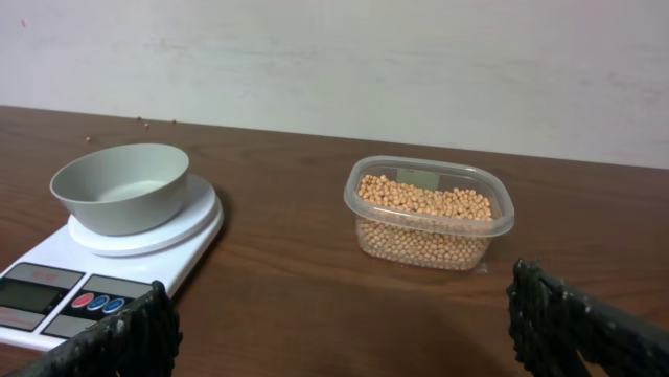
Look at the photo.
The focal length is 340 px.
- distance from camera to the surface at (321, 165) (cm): 53.1
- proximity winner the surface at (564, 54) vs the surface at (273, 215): surface at (273, 215)
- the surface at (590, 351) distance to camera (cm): 6.4
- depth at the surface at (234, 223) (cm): 39.9
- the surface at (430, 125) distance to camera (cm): 58.5
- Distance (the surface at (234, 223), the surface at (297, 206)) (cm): 8.0
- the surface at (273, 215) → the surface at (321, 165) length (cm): 14.5
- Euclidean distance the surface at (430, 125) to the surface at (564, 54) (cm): 21.4
